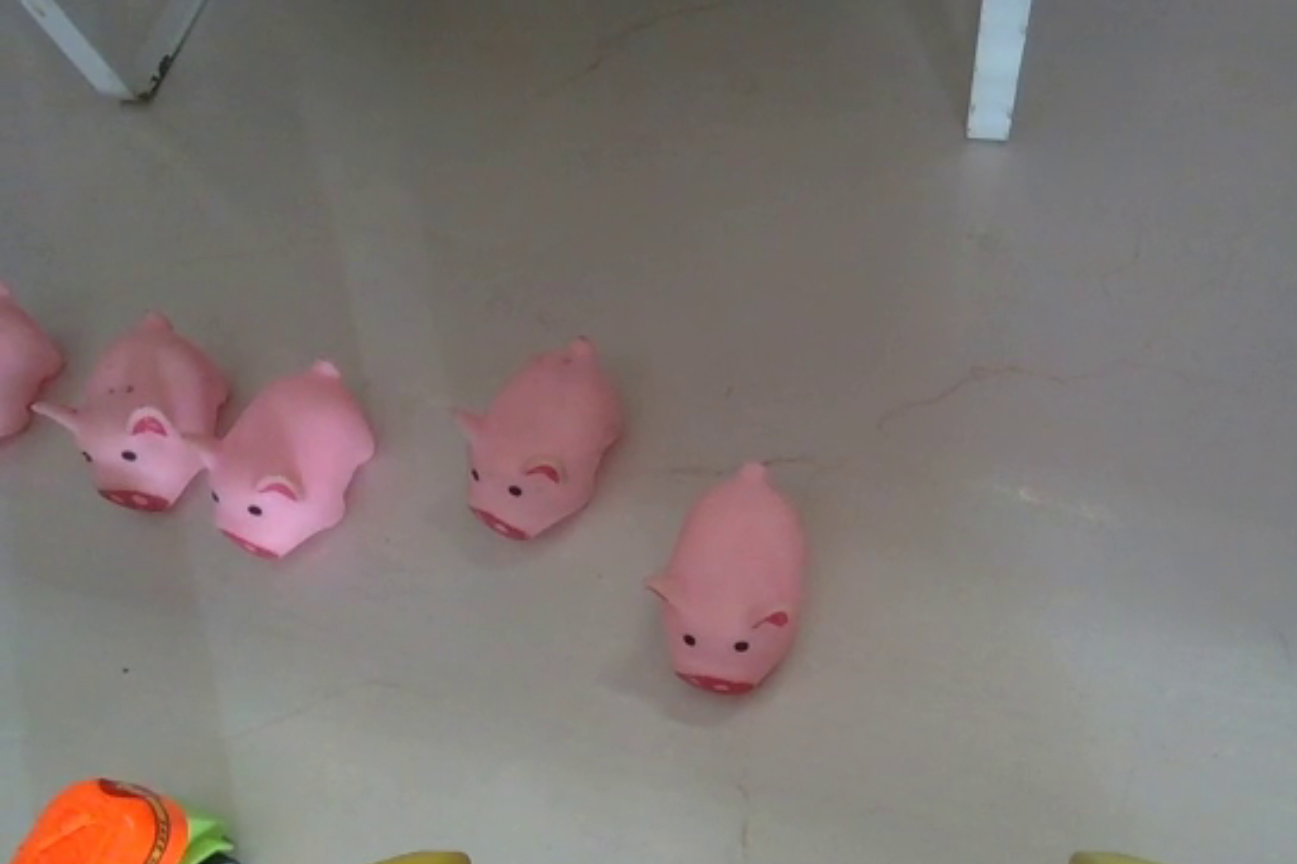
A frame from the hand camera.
> To push the orange drum @ [98, 862] off the farther of the photo's left and right edges, which side of it do I poke, left or right?
Left.
> When the white shelf leg @ [991, 91] and the pink pig @ [727, 589] are slid together sideways, which edge of the pink pig @ [727, 589] makes contact, left or right?
Right.
> Wedging a spacer between the orange drum @ [98, 862] and the pink pig @ [727, 589], should it be placed just right or left of the orange drum @ [98, 862] in the image?
Right.
